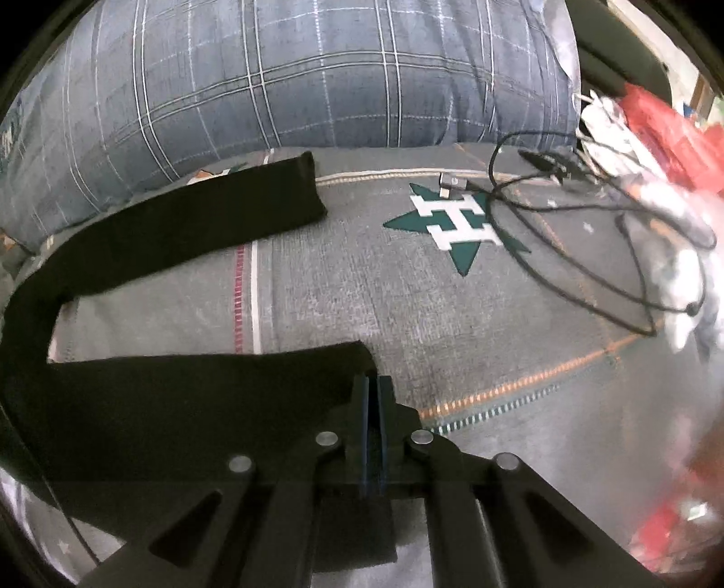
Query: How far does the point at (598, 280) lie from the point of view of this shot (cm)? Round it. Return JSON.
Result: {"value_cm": 18}
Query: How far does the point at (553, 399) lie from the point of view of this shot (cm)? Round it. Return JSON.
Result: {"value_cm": 13}
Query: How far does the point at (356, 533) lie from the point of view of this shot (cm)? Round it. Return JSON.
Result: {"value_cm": 9}
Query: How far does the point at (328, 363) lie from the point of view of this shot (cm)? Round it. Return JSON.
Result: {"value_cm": 13}
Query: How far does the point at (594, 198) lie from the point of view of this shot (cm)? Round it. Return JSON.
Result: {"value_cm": 25}
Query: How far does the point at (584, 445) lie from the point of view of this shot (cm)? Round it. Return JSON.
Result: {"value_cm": 11}
